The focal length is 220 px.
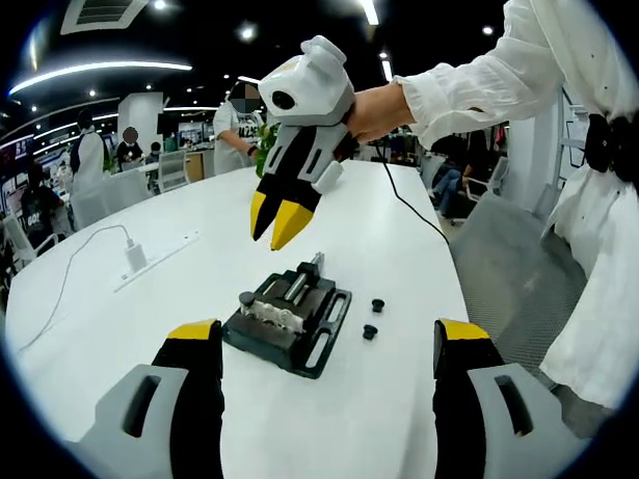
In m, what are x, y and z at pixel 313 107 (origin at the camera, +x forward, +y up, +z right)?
(0.166, 0.114, -0.006)

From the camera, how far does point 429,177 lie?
2652 mm

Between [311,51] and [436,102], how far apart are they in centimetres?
14.4

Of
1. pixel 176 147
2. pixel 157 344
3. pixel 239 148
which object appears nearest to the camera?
pixel 157 344

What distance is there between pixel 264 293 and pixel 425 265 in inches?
12.34

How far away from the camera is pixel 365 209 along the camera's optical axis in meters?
0.71

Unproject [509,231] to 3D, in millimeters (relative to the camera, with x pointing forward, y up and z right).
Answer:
(282, 11, 338)

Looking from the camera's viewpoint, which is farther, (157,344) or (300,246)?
(300,246)

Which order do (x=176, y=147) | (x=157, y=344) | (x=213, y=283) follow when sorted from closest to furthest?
1. (x=157, y=344)
2. (x=213, y=283)
3. (x=176, y=147)

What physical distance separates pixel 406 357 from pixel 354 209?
21.26 inches

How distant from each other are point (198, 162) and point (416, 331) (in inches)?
204.77

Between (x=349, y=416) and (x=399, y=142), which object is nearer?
(x=349, y=416)

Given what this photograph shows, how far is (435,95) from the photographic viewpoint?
17.7 centimetres

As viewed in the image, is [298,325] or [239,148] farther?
[239,148]

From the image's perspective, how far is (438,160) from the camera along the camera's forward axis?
2.44 metres

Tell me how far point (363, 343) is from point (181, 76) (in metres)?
6.06

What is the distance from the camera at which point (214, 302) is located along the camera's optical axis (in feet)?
0.98

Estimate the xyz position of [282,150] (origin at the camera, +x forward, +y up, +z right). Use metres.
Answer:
(0.217, 0.094, -0.040)

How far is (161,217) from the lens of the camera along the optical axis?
617 millimetres

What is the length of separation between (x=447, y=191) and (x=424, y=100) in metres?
2.60

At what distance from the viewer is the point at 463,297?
1.062 feet

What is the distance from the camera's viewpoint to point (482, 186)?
183.3cm

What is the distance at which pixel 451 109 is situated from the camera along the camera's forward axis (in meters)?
0.18
